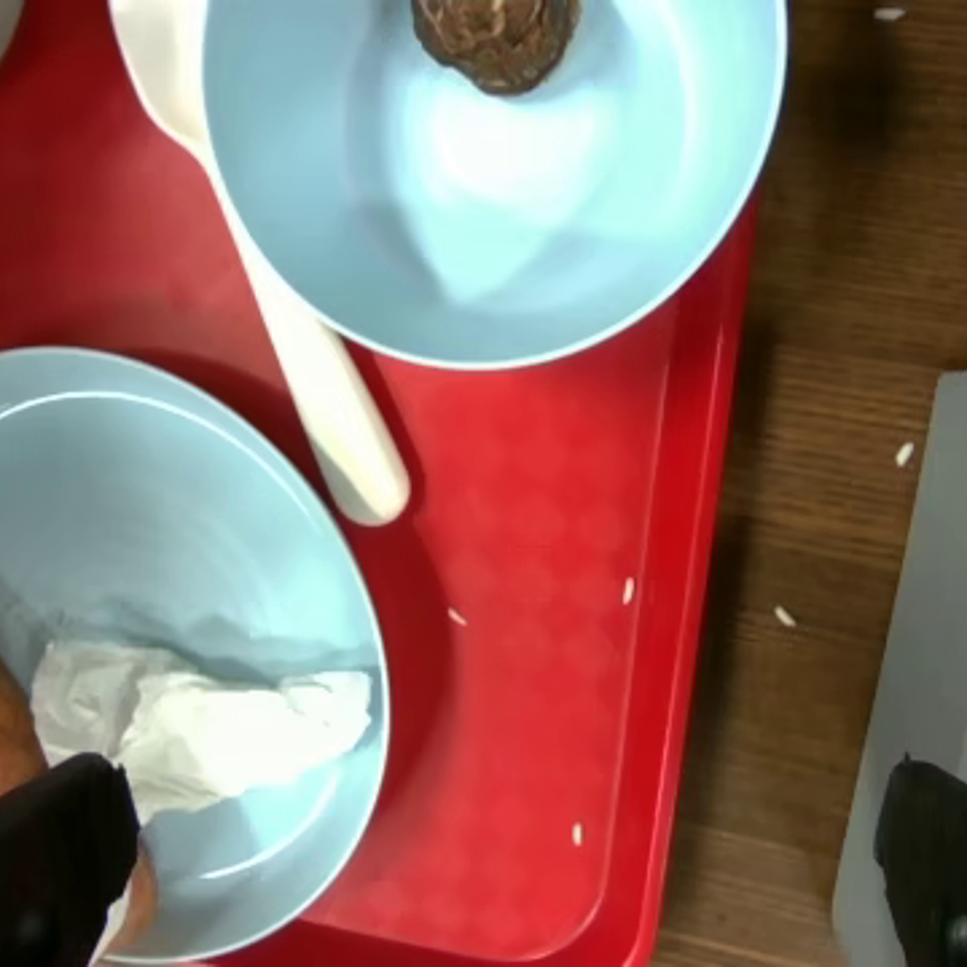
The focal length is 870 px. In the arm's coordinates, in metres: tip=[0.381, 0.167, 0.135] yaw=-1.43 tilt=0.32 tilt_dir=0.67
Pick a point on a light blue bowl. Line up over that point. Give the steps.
Light blue bowl: at (482, 224)
Spot straight below the gripper: (588, 533)
Gap right in the picture ≈ -0.028 m
Gap up in the picture ≈ 0.080 m
Picture right, in the arm's axes = (cos(yaw), sin(yaw)) = (cos(-1.43), sin(-1.43)) = (0.140, -0.990)
Picture up, in the arm's axes = (-sin(yaw), cos(yaw)) = (0.990, 0.140)
Move = gap right × picture right + gap up × picture up = -0.028 × (0.140, -0.990) + 0.080 × (0.990, 0.140) = (0.075, 0.039) m
Goal = tip + move = (0.381, 0.167) + (0.075, 0.039) = (0.456, 0.206) m
Length of the move = √(0.075² + 0.039²) = 0.085 m
Lined up already (within 0.02 m)? 0.085 ≥ 0.02, so no
